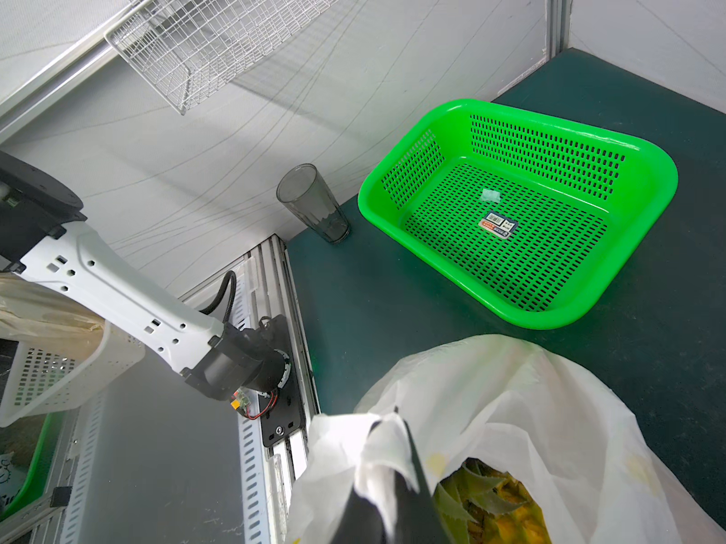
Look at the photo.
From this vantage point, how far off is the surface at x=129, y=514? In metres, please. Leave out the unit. 0.543
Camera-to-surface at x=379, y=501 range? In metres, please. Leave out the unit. 0.071
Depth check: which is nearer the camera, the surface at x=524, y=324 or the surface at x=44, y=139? surface at x=524, y=324
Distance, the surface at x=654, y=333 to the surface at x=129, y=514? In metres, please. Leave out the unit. 0.812
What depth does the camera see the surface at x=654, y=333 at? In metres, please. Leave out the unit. 0.330
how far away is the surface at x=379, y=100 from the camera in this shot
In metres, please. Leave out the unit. 0.603
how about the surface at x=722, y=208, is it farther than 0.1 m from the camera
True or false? True.
